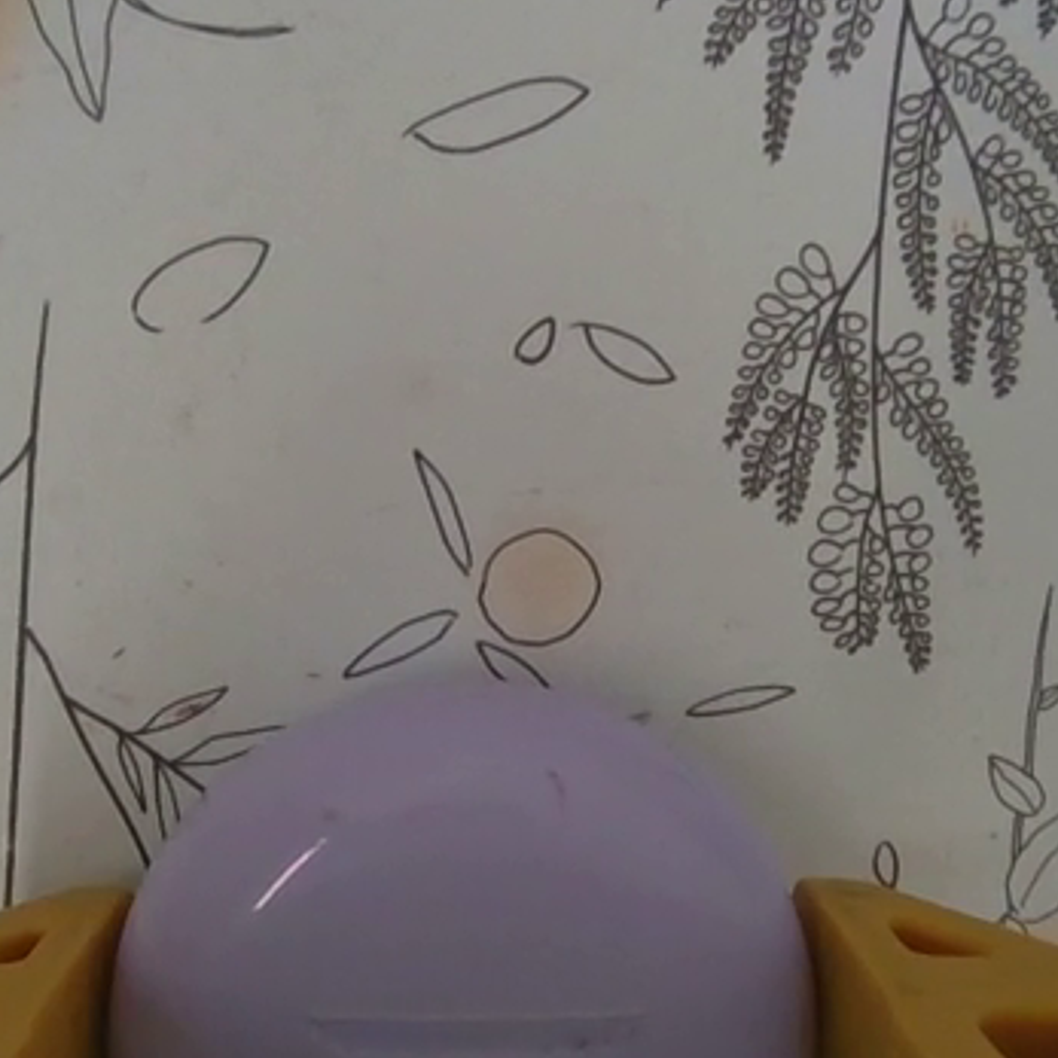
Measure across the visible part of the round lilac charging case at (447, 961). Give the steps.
Real span ≈ 4.7 cm
Endpoints: (120, 961), (806, 961)
Span in pixels = 806 - 120 = 686 px
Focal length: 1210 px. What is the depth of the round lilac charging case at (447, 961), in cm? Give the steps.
Depth = focal length · real span / span in pixels = 1210 · 4.7 / 686 = 8.3 cm
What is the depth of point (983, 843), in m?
0.098
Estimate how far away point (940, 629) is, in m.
0.095
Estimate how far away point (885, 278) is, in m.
0.090
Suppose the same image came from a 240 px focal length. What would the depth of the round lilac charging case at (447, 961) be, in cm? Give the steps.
Depth = focal length · real span / span in pixels = 240 · 4.7 / 686 = 1.6 cm
